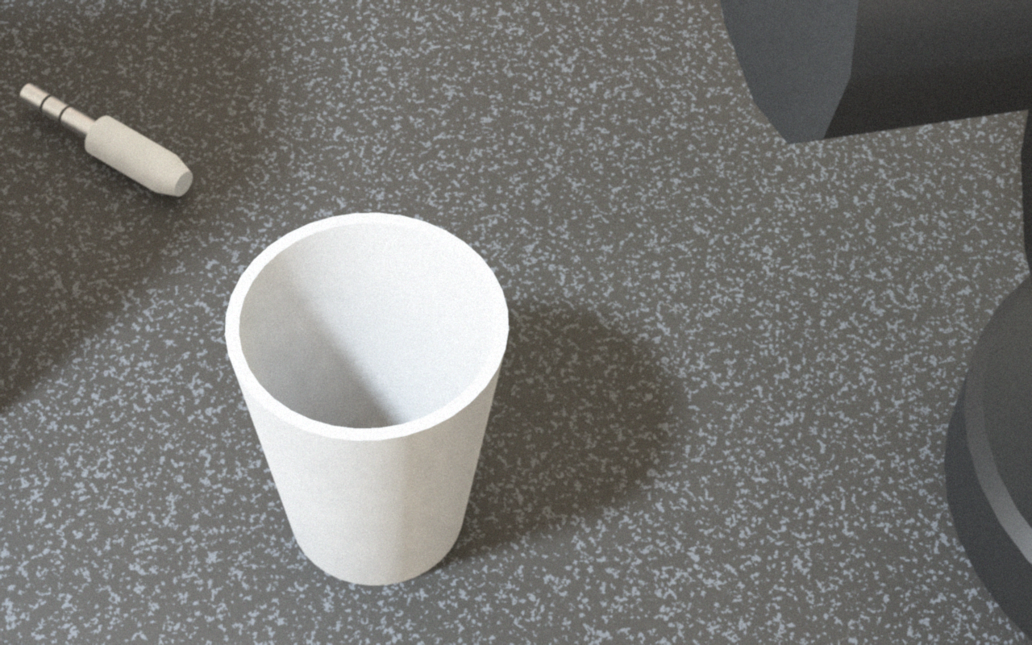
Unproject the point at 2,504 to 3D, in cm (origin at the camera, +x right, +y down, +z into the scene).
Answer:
(-13.7, 4.8, 54.7)

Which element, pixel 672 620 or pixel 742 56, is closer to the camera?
pixel 742 56

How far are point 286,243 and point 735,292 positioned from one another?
0.513ft

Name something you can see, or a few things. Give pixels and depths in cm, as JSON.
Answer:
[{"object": "plug", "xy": [116, 144], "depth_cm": 60.8}]

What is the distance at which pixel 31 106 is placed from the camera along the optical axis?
0.624 metres

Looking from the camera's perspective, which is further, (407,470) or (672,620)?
(672,620)

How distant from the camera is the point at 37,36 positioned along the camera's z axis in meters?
0.649

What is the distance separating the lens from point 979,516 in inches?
20.78

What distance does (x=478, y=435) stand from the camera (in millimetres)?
496

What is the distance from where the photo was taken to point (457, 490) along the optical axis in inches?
20.08

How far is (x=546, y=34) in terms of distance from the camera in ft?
2.152

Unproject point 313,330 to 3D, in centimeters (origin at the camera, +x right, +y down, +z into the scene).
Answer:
(-5.1, 0.2, 52.0)

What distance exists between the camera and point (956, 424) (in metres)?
0.545

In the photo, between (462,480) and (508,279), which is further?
(508,279)

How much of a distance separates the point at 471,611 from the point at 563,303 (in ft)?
0.339

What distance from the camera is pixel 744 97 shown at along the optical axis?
0.642m

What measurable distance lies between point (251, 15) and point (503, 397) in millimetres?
167

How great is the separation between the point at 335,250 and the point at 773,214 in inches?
6.45
